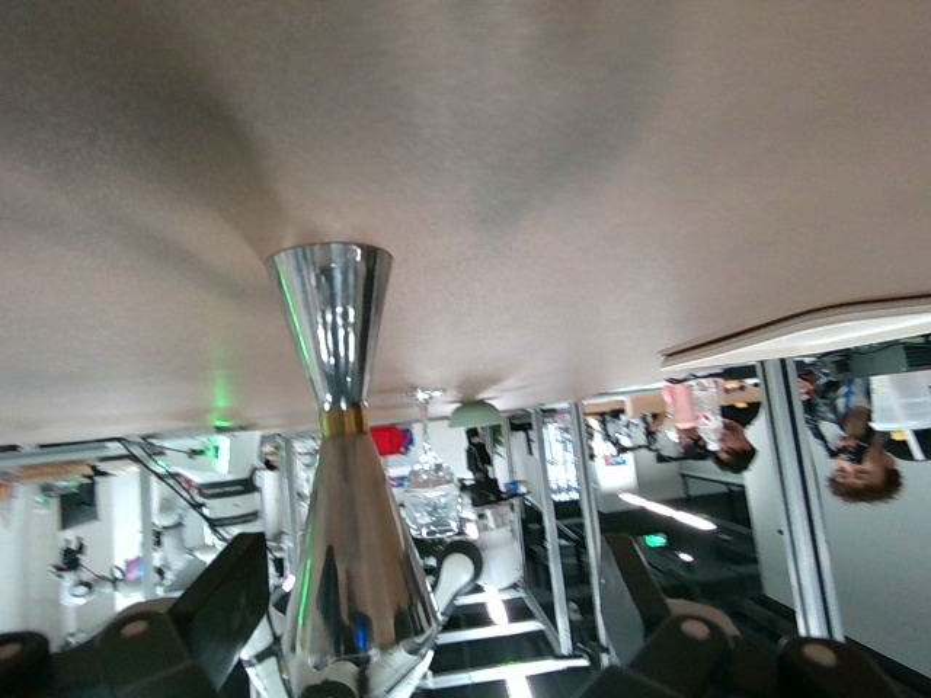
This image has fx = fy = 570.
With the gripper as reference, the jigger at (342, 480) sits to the left.
